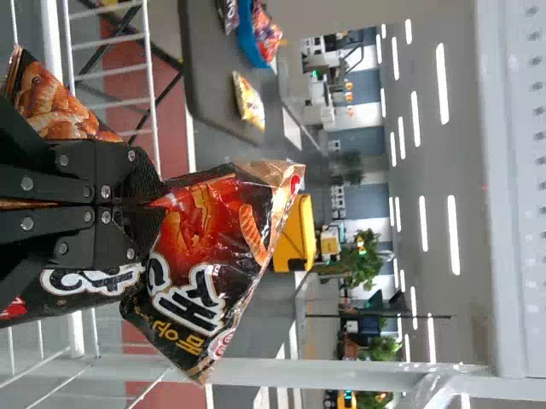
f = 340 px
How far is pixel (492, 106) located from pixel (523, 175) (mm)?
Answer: 48mm
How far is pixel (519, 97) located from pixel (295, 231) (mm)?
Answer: 2962mm
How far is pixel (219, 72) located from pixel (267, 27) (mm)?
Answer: 434mm
